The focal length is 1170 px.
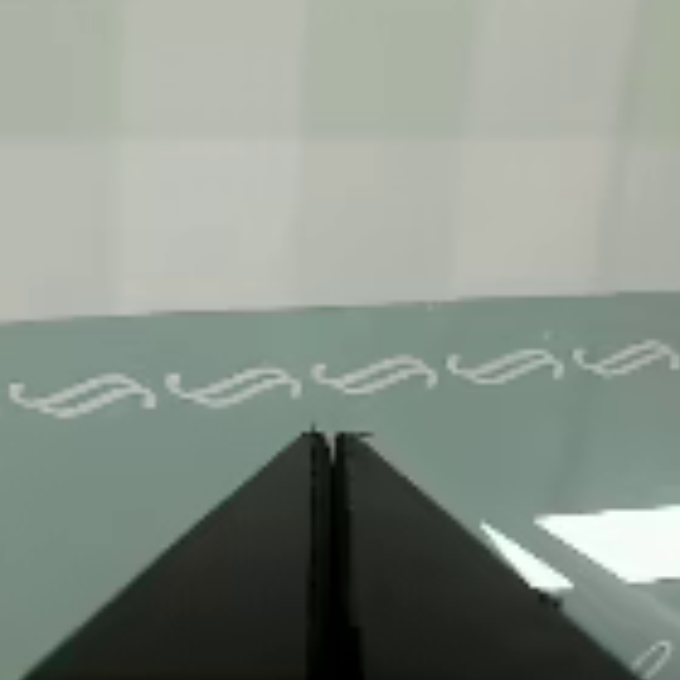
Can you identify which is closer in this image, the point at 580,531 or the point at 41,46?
the point at 41,46

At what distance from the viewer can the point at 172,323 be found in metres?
0.267

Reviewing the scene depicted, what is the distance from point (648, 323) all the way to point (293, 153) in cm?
11.1

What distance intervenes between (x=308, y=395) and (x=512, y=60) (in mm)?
93

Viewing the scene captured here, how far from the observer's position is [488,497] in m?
0.314

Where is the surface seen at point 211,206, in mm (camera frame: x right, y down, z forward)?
(-28, -29, 256)

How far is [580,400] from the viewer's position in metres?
0.311

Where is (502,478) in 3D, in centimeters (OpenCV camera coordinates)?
(4.3, 3.7, 31.3)

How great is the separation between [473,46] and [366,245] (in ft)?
0.169

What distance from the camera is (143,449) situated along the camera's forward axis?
0.277m

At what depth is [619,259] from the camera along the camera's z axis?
0.294m

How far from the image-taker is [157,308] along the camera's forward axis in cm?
26.4

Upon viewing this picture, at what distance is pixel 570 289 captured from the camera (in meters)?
0.294

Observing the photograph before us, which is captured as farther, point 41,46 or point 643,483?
point 643,483

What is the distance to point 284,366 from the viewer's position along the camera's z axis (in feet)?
0.918

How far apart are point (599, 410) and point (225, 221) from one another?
11.9cm

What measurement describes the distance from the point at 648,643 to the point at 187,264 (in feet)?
0.624

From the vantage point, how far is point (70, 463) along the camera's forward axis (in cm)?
27.3

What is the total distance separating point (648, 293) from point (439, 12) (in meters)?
0.098

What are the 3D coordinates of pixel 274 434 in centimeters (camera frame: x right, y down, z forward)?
(-1.6, 2.3, 28.6)
